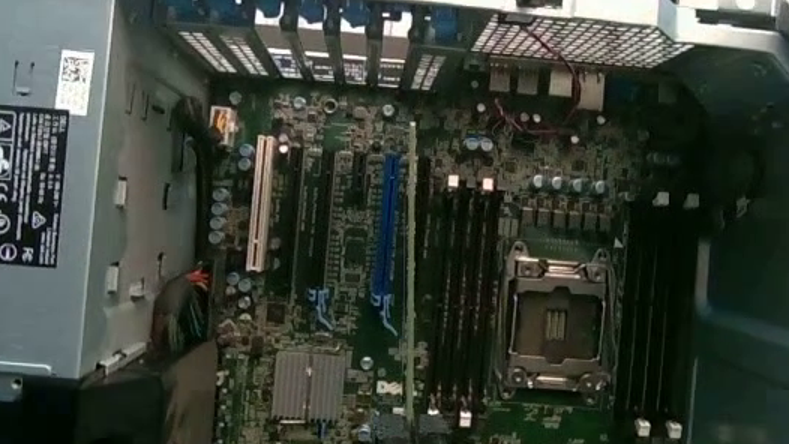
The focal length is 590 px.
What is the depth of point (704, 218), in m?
0.39
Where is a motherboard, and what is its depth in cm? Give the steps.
Location: (464, 261)
Edge pixels: (212, 277), (690, 295)
Apparent span = sqrt((690 - 212)**2 + (295 - 277)**2) = 478 px
Real span ~ 31.2 cm
Depth = focal length * real span / apparent span = 590 * 31.2 / 478 = 38.5 cm
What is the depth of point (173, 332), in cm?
31.2
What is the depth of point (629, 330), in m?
0.39
